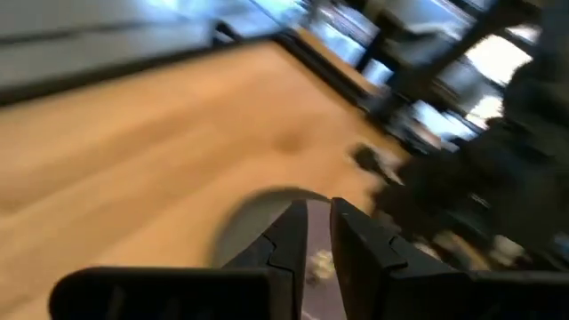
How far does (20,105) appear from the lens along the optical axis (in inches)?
15.05

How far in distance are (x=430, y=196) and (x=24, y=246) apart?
1.385 ft

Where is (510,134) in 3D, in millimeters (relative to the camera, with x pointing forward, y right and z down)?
(245, 192, -24)

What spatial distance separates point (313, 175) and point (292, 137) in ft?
0.304

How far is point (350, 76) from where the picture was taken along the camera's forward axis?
816mm

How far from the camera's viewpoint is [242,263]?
6.1 centimetres

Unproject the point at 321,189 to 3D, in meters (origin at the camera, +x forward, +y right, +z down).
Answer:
(0.523, 0.062, 0.049)

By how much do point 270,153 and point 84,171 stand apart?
0.281 meters

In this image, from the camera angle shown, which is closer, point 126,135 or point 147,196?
point 147,196

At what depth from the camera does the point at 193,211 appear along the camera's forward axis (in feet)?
1.304

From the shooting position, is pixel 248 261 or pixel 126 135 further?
pixel 126 135

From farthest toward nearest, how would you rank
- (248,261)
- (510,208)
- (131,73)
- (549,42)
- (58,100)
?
(131,73)
(58,100)
(549,42)
(510,208)
(248,261)

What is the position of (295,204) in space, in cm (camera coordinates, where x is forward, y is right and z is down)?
(9.9, 0.3, 1.4)

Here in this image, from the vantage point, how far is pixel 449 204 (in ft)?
0.930

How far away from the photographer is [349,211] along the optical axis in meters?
0.093

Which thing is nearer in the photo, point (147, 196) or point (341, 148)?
point (147, 196)

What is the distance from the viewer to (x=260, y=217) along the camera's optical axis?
43.0 centimetres

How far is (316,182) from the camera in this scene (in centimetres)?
52.9

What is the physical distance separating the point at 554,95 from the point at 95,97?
1.814ft

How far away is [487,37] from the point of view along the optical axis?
0.466 metres

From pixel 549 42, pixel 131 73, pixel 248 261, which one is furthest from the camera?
pixel 131 73

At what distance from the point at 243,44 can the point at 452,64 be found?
1.502 feet

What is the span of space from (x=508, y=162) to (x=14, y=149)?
525 mm
